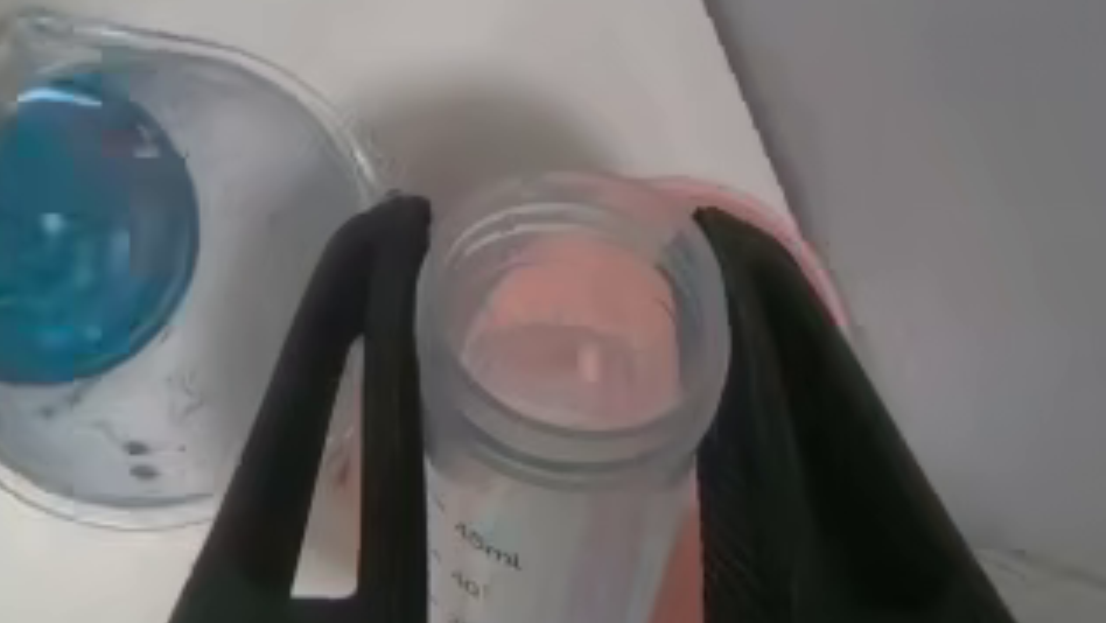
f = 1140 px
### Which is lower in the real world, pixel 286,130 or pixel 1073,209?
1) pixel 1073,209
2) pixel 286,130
2

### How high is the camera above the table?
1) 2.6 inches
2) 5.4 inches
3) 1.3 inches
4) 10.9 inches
4

